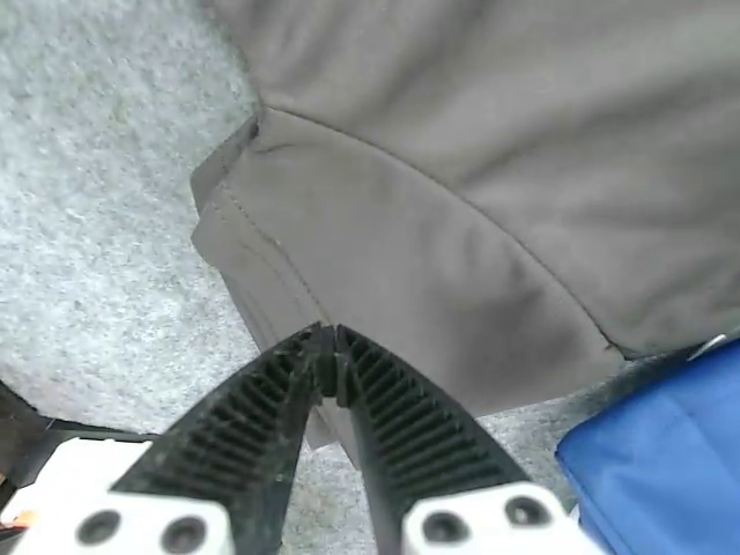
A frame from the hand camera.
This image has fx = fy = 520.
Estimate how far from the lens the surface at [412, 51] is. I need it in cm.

Depth: 13.9 cm.

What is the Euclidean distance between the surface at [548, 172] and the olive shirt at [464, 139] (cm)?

Estimated: 2.7 cm.

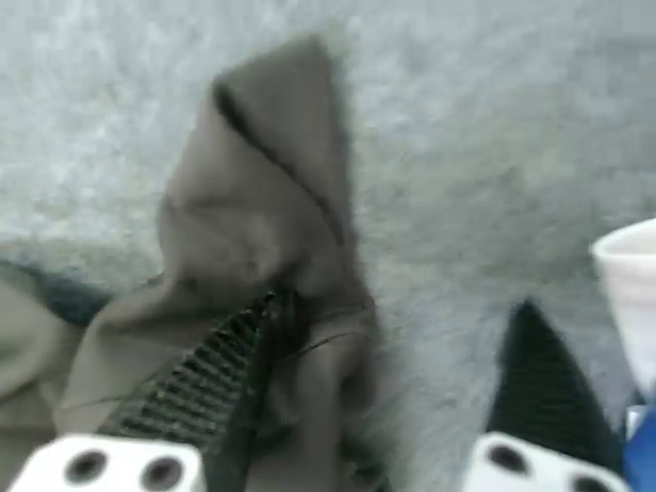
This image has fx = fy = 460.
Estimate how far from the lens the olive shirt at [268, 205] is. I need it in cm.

Depth: 10.6 cm.

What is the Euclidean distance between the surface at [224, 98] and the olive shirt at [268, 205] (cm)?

Estimated: 2.5 cm.

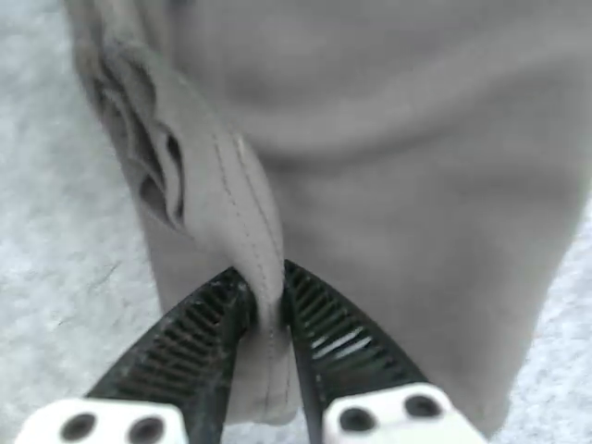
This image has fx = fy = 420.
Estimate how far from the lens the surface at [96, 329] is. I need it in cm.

Depth: 17.6 cm.

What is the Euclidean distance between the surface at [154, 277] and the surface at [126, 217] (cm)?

Estimated: 2.6 cm.

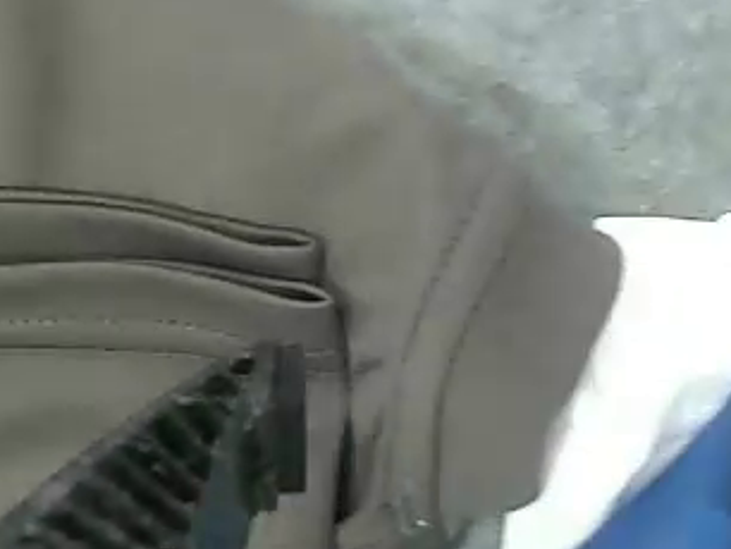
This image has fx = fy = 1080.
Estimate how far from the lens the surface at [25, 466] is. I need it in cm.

Depth: 19.7 cm.

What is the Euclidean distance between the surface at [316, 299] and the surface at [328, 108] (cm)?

Estimated: 3.3 cm.

